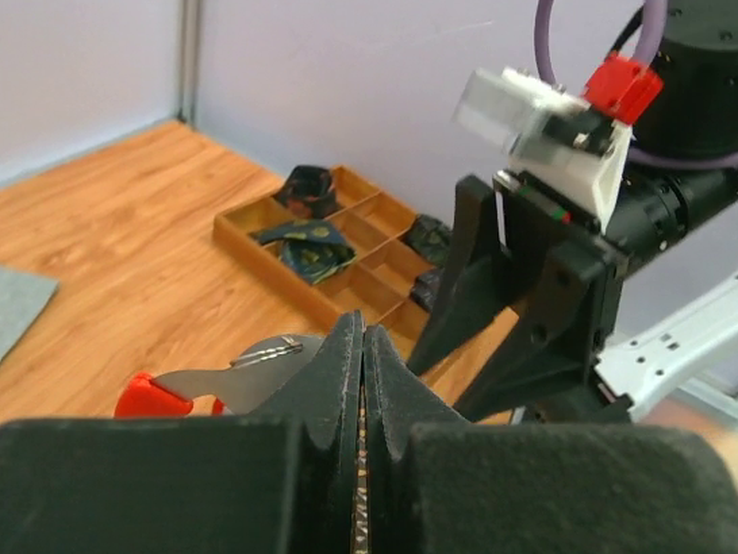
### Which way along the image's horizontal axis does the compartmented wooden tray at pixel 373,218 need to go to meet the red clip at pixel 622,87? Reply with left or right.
Right.

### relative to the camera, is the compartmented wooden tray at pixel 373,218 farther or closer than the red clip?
Farther.

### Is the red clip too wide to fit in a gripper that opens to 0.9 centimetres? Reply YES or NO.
YES.

